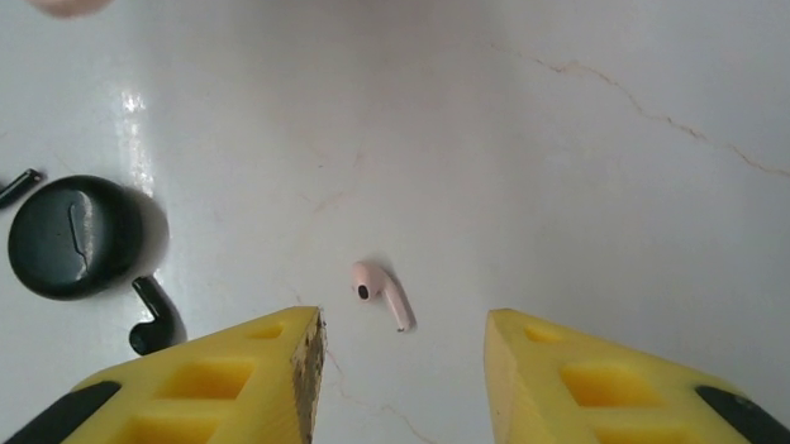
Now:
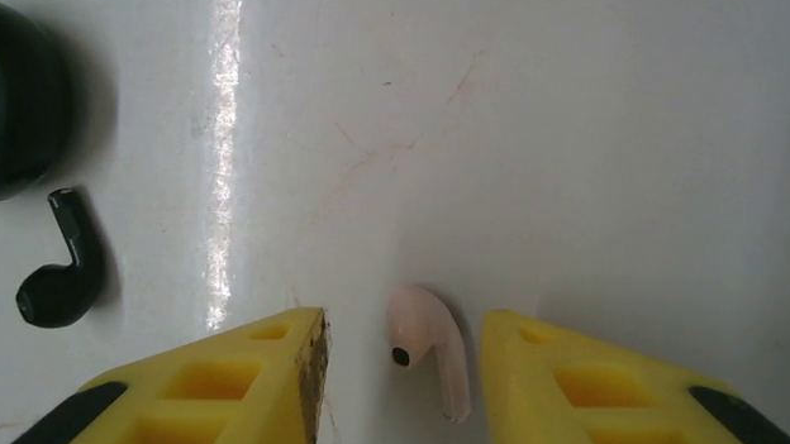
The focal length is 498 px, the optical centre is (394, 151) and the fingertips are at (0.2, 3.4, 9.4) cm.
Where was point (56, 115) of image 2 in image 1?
[135, 230]
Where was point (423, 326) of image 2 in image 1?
[372, 278]
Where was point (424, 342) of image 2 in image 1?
[374, 286]
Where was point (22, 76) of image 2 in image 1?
[119, 210]
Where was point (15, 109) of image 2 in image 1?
[117, 228]
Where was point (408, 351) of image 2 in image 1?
[367, 287]
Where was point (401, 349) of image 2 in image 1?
[363, 286]
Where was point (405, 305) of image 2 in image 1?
[360, 266]
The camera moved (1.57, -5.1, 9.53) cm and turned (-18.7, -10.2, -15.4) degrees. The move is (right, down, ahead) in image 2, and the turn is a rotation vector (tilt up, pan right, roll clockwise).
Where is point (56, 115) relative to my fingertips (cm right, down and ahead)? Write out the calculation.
Same point in image 1: (135, 230)
Lens distortion: small
Corrected for the turn = (135, 230) rotated by (18.7, 10.2, 15.4) degrees = (245, 11)
Parallax in x = 245 - 56 = 189 px
Pixels from centre = 245 - 394 = -149 px
Depth = (focal length * move right - pixels from centre * move ahead) / parallax = (498 * 1.57 - (-149) * 9.53) / 189 = (781.86 - (-1419.97)) / 189 = 2201.83 / 189 = 11.6 cm
Right of the camera = (x - centre x) * depth / focal length = (56 - 394) * 11.6 / 498 = -7.9 cm
Down from the camera = (y - centre y) * depth / focal length = (115 - 151) * 11.6 / 498 = -0.8 cm
From the fingertips = (right, down, depth) - fingertips = (-7.9, -0.8, 11.6) - (0.2, 3.4, 9.4) = (-8.1, -4.2, 2.2) cm
Between the fingers? no
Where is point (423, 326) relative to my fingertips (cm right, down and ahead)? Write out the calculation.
Same point in image 1: (372, 278)
Lens distortion: small
Corrected for the turn = (372, 278) rotated by (18.7, 10.2, 15.4) degrees = (450, 116)
Parallax in y = 116 - 326 = -210 px
Pixels from centre = 116 - 151 = -35 px
Depth = (focal length * move down - pixels from centre * move ahead) / parallax = (498 * (-5.1) - (-35) * 9.53) / (-210) = (-2539.8 - (-333.55)) / (-210) = -2206.25 / (-210) = 10.5 cm
Right of the camera = (x - centre x) * depth / focal length = (423 - 394) * 10.5 / 498 = 0.6 cm
Down from the camera = (y - centre y) * depth / focal length = (326 - 151) * 10.5 / 498 = 3.7 cm
From the fingertips = (right, down, depth) - fingertips = (0.6, 3.7, 10.5) - (0.2, 3.4, 9.4) = (0.4, 0.3, 1.1) cm
Between the fingers? maybe
